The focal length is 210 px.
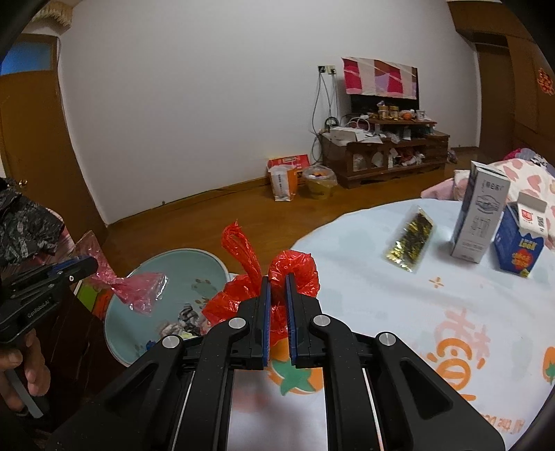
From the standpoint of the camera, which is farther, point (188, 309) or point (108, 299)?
point (108, 299)

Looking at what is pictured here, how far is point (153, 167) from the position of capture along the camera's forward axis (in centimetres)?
170.1

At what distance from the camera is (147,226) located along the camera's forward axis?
68.99 inches

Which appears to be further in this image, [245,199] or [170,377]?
[245,199]

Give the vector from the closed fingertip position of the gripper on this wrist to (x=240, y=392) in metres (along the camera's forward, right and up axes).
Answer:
(0.012, -0.030, -0.104)

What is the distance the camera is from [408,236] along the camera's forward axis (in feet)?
0.805

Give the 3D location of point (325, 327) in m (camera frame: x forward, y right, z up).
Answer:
(0.069, 0.018, -0.036)

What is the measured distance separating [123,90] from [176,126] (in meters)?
0.665

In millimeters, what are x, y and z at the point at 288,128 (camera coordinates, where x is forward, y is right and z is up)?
(1797, 129, 895)

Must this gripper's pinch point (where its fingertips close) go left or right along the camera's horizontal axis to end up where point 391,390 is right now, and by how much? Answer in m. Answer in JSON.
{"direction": "right", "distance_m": 0.032}

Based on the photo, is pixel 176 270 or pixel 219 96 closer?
pixel 176 270

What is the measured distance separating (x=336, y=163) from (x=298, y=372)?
5.899ft

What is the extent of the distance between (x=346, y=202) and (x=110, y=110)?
2195mm

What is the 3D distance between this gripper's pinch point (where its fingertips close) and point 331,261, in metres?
0.147

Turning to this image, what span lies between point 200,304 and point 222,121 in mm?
1659

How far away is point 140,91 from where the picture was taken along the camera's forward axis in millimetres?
1294

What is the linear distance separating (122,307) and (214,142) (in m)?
1.722

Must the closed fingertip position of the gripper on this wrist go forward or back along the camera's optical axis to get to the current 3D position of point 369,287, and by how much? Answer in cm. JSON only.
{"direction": "forward", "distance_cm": 8.5}

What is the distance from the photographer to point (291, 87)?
1.589 m

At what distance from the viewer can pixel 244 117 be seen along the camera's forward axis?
5.468 ft

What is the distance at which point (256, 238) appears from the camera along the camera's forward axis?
1.369 meters

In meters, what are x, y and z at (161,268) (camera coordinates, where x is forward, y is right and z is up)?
(0.351, -0.208, -0.076)

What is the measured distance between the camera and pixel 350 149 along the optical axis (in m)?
1.526

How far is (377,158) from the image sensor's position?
1.625 m

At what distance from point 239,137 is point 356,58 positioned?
1314 mm

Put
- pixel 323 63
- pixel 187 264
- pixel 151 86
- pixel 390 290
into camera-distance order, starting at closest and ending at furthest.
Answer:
pixel 390 290 → pixel 187 264 → pixel 151 86 → pixel 323 63

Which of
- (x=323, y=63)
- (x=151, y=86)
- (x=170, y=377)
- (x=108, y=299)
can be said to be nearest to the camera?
(x=170, y=377)
